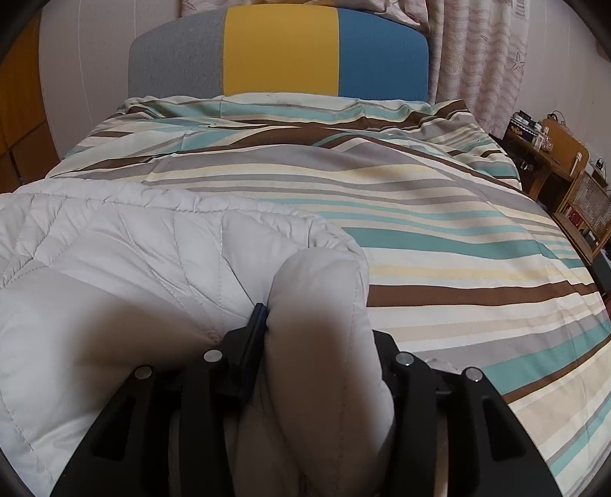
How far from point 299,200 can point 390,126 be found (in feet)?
2.00

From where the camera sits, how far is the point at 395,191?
225 millimetres

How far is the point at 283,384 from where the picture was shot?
0.08m

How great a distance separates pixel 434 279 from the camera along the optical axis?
0.16 meters

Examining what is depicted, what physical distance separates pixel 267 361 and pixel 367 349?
1.52 inches

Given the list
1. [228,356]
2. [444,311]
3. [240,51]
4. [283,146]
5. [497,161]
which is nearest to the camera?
[228,356]

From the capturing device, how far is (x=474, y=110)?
0.85 meters

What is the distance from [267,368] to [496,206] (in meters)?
0.30

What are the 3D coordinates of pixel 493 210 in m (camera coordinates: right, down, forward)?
(0.197, -0.042, 0.196)

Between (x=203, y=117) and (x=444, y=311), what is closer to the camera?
(x=444, y=311)

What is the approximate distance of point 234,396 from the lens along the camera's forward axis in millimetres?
65

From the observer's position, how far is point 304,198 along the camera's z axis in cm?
21.4

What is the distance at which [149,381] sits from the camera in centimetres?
6.1

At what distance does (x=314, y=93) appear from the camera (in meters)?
0.69

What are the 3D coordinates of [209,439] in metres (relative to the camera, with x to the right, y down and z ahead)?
(-0.024, 0.047, 0.043)

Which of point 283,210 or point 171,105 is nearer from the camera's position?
point 283,210

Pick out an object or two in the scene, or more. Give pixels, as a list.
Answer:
- coat (111,266)

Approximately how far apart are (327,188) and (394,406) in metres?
0.19
